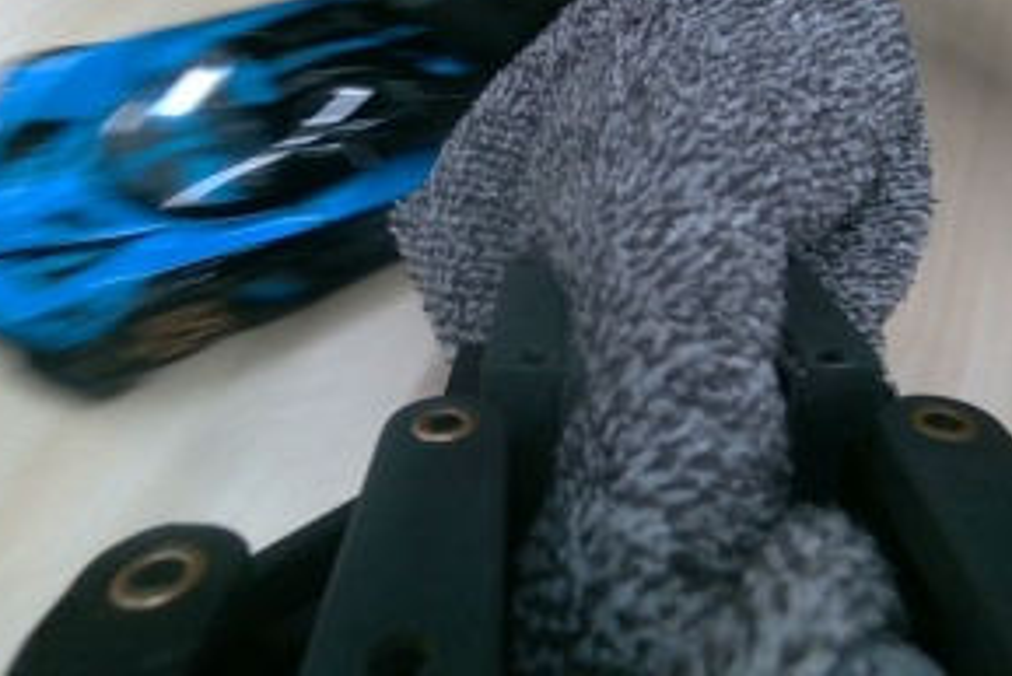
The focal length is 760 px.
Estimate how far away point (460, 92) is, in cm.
16.3
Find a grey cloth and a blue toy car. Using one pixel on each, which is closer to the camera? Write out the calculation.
Grey cloth: pixel (688, 145), depth ≈ 8.0 cm
Blue toy car: pixel (187, 159), depth ≈ 14.7 cm
Comparison: 8.0 < 14.7
Closer to the camera: grey cloth
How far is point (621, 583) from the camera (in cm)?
6.1
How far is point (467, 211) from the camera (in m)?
0.102
